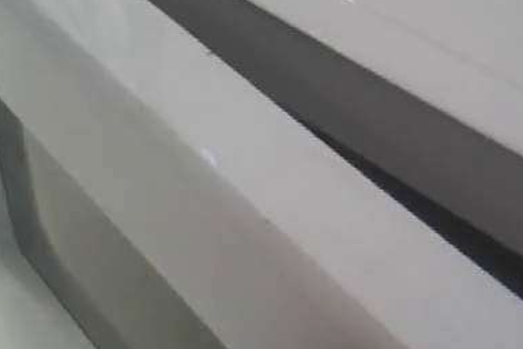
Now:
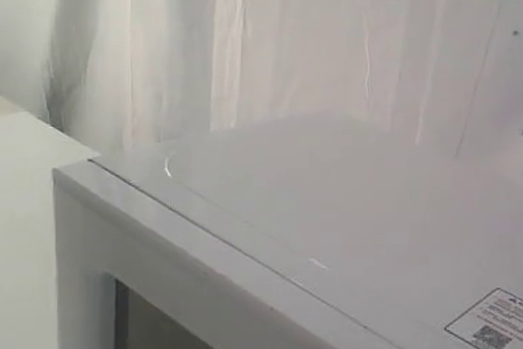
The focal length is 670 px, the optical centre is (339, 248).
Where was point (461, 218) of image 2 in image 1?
out of view
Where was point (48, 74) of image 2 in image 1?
out of view
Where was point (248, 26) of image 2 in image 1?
out of view
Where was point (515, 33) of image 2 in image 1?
out of view
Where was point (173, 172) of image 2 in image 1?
out of view
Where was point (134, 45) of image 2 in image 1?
out of view
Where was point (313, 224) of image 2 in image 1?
out of view
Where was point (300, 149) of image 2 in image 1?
out of view
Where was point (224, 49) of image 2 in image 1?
out of view
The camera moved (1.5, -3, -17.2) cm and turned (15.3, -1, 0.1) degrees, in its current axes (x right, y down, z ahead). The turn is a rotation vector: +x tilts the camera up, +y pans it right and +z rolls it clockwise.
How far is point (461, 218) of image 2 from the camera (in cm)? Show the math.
In image 1: out of view, so can't triangulate
Depth by eye: about 47.7 cm
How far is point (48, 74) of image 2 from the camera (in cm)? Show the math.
In image 1: out of view, so can't triangulate
Depth by eye: about 123.7 cm
